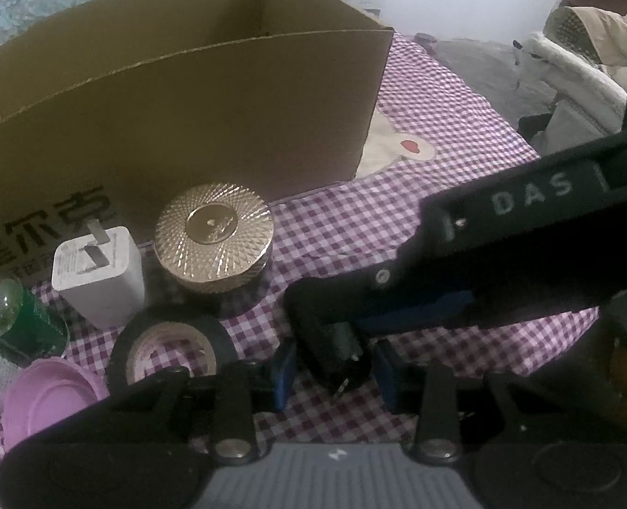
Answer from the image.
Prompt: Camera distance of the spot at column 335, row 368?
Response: 14.8 centimeters

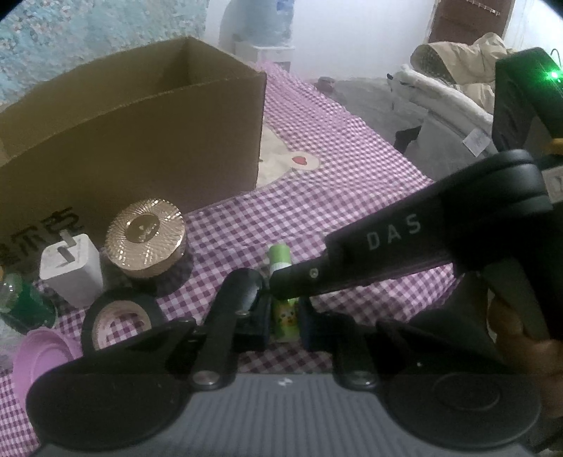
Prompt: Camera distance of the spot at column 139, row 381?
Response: 5.1 centimeters

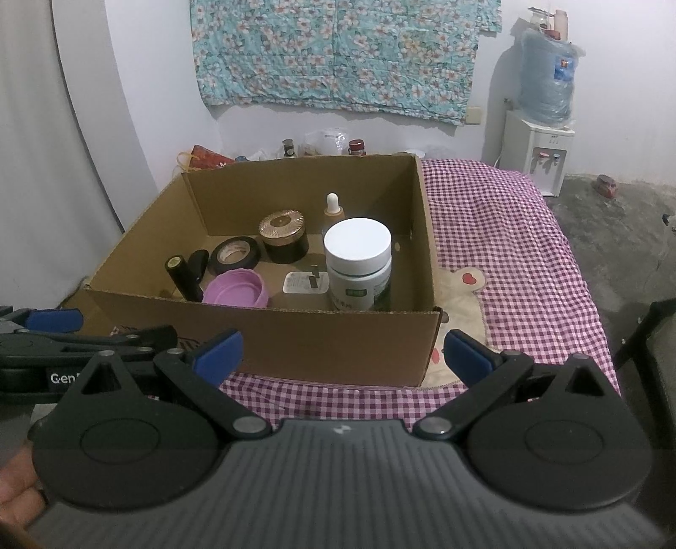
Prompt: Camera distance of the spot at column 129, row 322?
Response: 25.0 centimeters

